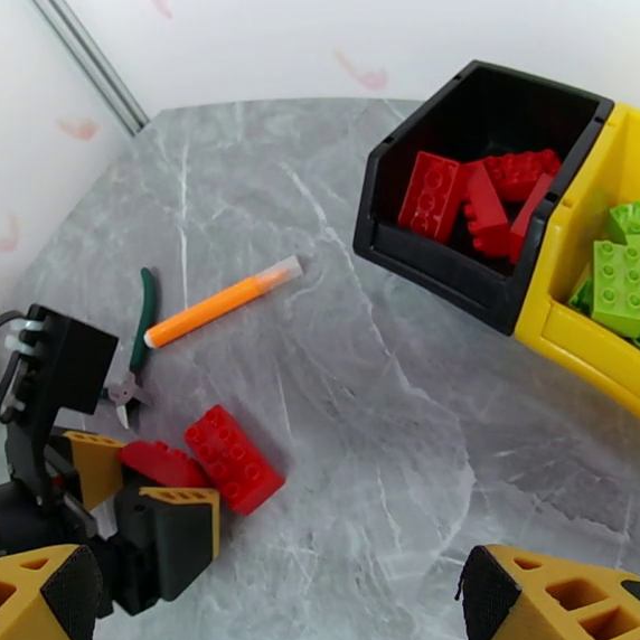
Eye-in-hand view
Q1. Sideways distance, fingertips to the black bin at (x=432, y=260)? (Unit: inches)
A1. 3.5 in to the right, more or less.

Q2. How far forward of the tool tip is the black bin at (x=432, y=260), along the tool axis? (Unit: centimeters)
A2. 19.7 cm ahead.

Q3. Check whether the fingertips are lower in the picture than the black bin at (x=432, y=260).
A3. Yes.

